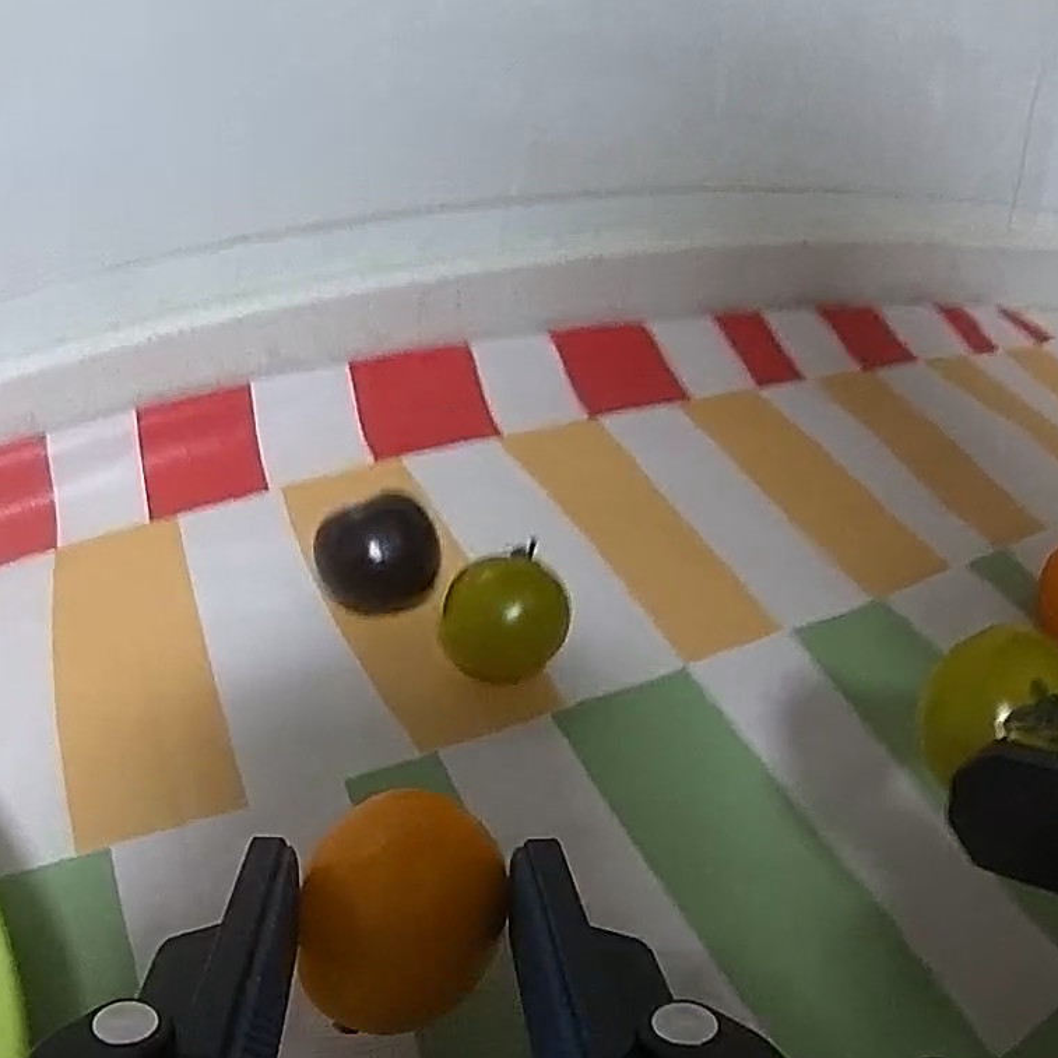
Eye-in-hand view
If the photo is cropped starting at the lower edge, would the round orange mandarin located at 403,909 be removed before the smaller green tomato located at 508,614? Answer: yes
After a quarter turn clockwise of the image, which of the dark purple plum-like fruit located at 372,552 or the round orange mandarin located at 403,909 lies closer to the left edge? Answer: the round orange mandarin
